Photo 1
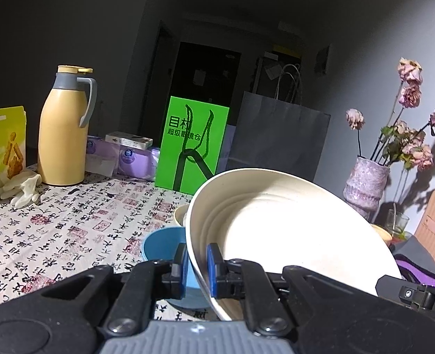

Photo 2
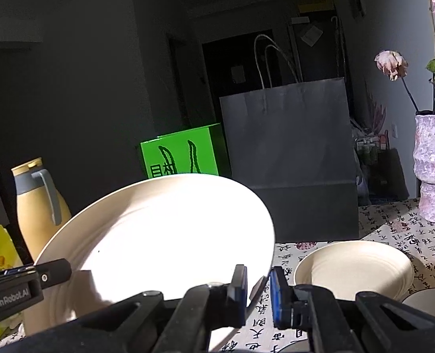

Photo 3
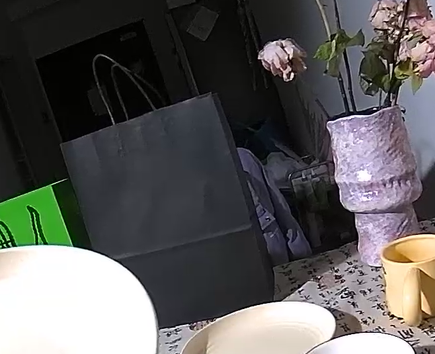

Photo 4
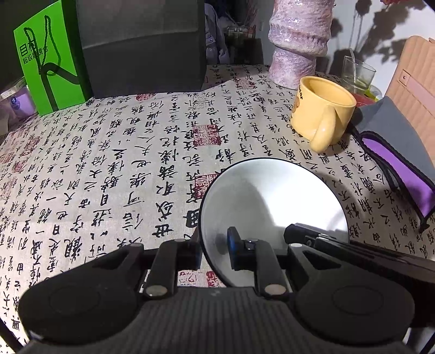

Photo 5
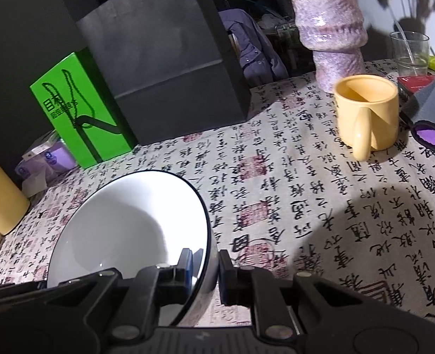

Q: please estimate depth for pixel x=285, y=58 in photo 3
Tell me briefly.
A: Around 0.779 m.
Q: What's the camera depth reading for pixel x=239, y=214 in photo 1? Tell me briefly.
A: Roughly 0.221 m.
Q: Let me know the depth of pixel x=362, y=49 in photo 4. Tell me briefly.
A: Somewhere near 0.460 m.
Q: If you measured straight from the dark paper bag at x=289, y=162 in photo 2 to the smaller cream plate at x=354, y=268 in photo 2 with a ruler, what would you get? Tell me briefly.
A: It comes to 0.242 m.
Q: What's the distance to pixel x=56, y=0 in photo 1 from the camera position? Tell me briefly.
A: That's 2.323 m.
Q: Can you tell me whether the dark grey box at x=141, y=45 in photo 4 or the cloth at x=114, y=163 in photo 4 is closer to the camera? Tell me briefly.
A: The cloth, I think.
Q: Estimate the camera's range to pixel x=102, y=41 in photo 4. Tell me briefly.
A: That's 0.287 m.
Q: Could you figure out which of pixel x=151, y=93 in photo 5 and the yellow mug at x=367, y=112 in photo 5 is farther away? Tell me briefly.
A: Pixel x=151, y=93 in photo 5 is farther.
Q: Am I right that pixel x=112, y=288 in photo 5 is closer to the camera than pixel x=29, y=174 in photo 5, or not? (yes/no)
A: yes
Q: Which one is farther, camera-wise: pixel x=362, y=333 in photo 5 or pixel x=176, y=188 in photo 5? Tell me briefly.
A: pixel x=176, y=188 in photo 5
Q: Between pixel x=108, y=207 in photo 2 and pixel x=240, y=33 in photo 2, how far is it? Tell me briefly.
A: The distance is about 4.848 m.
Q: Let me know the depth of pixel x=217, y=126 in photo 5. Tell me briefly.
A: Close to 0.521 m.
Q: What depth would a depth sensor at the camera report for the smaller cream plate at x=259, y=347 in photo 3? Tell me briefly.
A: 0.612 m, roughly.
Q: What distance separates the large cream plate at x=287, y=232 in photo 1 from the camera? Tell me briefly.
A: About 0.227 m from the camera.
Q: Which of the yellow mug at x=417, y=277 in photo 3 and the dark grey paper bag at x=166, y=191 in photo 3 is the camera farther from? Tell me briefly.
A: That's the dark grey paper bag.
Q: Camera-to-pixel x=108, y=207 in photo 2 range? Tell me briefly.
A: Somewhere near 0.249 m.
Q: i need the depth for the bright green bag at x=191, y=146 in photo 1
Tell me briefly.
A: About 0.748 m from the camera.
